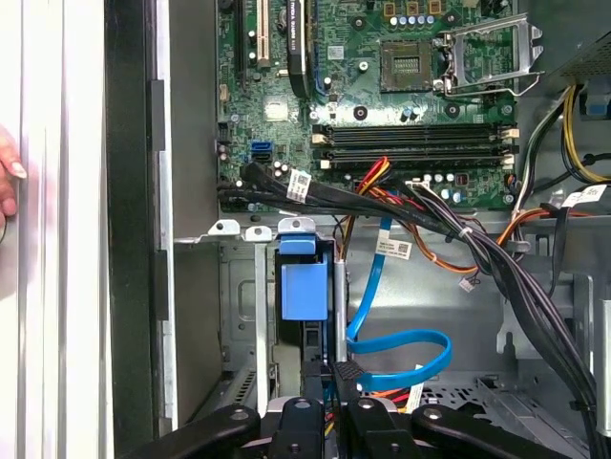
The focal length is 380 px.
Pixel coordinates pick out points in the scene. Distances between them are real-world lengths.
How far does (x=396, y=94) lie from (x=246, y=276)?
201 mm

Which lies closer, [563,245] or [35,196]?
[563,245]

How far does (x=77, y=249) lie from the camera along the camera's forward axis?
0.351 m

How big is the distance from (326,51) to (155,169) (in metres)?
0.210

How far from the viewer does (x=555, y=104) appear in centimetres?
31.0

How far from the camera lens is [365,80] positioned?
314mm

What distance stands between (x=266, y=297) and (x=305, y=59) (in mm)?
162

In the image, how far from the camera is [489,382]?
31.8 centimetres

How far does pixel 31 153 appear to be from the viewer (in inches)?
13.90

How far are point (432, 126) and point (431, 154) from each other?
0.023 metres

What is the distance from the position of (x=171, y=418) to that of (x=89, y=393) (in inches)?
9.30

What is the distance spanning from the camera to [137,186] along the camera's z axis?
165 millimetres

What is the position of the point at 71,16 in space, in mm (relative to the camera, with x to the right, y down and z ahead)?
(-217, -203, 350)

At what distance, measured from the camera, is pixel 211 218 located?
291mm

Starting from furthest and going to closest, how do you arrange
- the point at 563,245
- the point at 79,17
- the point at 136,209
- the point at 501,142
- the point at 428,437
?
the point at 79,17 → the point at 501,142 → the point at 563,245 → the point at 136,209 → the point at 428,437

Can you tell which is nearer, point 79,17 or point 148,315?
point 148,315

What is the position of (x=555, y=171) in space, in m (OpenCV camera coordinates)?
(0.209, -0.051, 0.311)

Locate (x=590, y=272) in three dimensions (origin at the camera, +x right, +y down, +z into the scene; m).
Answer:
(0.169, 0.023, 0.221)

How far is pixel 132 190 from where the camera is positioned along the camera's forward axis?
6.49 inches

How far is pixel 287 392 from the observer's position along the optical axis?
183mm

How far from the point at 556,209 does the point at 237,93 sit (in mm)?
261

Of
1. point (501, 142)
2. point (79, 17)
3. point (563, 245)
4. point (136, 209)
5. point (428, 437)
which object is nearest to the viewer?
point (428, 437)

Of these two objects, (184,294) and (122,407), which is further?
(184,294)
